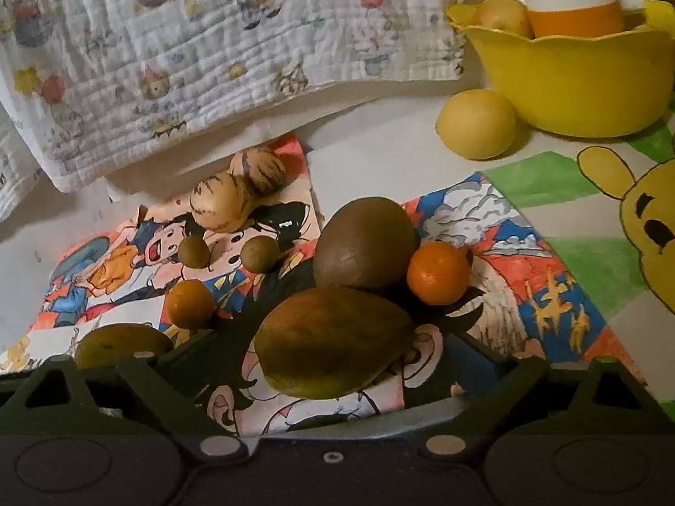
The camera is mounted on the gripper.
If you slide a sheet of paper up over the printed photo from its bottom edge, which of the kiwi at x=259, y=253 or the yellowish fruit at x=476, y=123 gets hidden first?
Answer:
the kiwi
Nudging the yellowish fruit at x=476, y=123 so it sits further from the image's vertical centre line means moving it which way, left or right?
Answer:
right
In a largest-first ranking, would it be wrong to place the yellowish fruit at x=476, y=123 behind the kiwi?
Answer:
yes
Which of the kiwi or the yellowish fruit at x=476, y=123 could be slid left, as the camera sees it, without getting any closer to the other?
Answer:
the kiwi
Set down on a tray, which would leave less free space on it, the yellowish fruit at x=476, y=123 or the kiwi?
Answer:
the yellowish fruit
